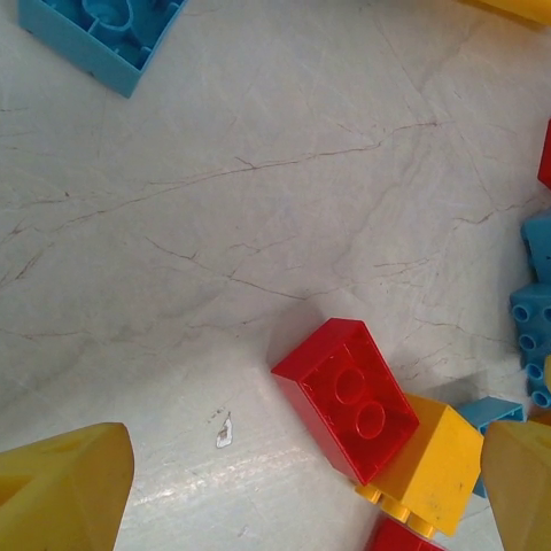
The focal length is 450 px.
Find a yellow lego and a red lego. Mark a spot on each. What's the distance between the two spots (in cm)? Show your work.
Yellow lego: at (429, 465), depth ≈ 15.8 cm
Red lego: at (346, 396), depth ≈ 15.3 cm
Gap in the image plane ≈ 4.0 cm
Depth gap = 15.8 - 15.3 = 0.5 cm
Straight-line distance = √(gap in the image plane² + depth gap²) = √(4.0² + 0.5²) = 4.0 cm
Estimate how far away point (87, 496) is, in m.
0.076
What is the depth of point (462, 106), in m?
0.217
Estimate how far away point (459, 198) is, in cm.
21.4
